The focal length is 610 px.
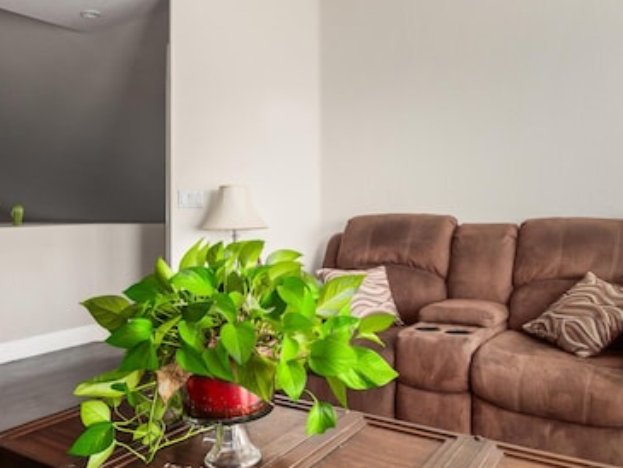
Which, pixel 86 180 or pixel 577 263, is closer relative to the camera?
pixel 577 263

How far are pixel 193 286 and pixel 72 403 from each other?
8.12 ft

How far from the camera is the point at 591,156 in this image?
3238 millimetres

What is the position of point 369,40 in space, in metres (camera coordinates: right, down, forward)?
(0.37, -1.24, 3.85)

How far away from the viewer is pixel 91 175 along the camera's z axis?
6.11 metres

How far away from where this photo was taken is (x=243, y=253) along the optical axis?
1.31 meters

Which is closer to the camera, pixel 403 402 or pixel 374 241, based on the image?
pixel 403 402

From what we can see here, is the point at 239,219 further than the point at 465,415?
Yes

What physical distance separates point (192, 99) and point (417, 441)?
2.85 metres

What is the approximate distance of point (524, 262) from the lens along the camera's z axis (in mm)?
3100

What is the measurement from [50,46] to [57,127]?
107cm

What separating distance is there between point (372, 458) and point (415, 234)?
209 cm

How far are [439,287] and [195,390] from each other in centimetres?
218

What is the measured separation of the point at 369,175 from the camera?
388 centimetres

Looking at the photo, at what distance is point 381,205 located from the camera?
12.6ft

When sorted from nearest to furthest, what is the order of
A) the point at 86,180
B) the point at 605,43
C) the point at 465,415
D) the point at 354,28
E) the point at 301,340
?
1. the point at 301,340
2. the point at 465,415
3. the point at 605,43
4. the point at 354,28
5. the point at 86,180

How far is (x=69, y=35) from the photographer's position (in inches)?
183

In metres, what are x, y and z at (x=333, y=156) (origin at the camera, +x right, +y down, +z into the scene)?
(0.14, -0.52, 4.01)

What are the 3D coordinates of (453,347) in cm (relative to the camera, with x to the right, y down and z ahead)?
(57, 46, 256)

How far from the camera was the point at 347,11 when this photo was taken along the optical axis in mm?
3917

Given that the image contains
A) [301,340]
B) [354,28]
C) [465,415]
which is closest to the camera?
[301,340]

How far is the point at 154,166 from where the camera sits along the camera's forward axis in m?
5.59

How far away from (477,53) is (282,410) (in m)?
2.57
